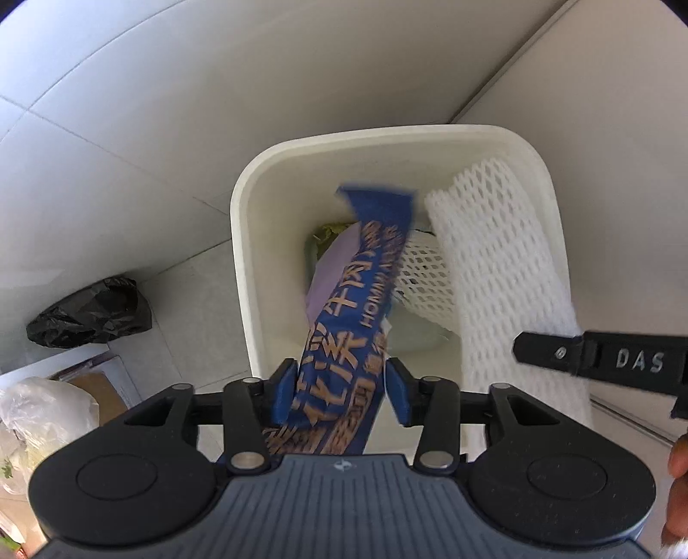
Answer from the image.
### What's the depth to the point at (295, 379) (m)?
It's 0.122 m away.

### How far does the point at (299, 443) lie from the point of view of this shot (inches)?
It's about 4.4 in away.

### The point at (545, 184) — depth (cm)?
Approximately 16.8 cm.

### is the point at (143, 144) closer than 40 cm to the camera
yes

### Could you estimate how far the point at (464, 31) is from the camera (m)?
Close to 0.166 m.

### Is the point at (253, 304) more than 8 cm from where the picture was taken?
yes

